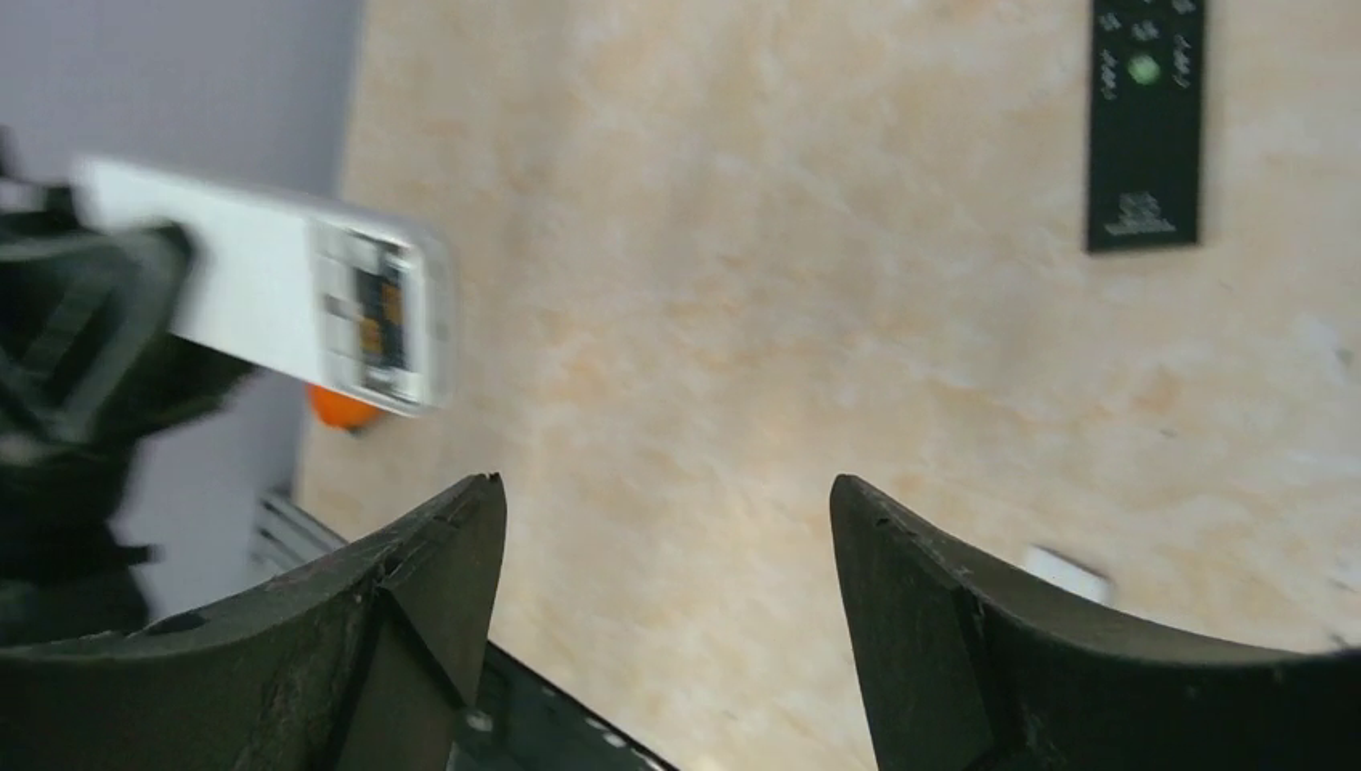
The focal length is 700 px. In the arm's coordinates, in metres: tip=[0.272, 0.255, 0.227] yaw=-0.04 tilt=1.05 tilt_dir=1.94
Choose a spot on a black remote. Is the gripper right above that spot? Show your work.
Black remote: pixel (1132, 225)
Where the gripper would land: (931, 452)
Error right in the picture: about 0.085 m
Error up in the picture: about 0.092 m
Picture right, in the arm's axes = (cos(yaw), sin(yaw)) = (cos(-0.04), sin(-0.04)) = (0.999, -0.040)
Picture up, in the arm's axes = (-sin(yaw), cos(yaw)) = (0.040, 0.999)
Move = error right * picture right + error up * picture up = 0.085 * (0.999, -0.040) + 0.092 * (0.040, 0.999) = (0.089, 0.089) m
Target = tip + move = (0.272, 0.255) + (0.089, 0.089) = (0.361, 0.344) m
Length of the move = sqrt(0.089^2 + 0.089^2) = 0.126 m
Lined up (within 0.02 m)? 0.126 >= 0.02, so no
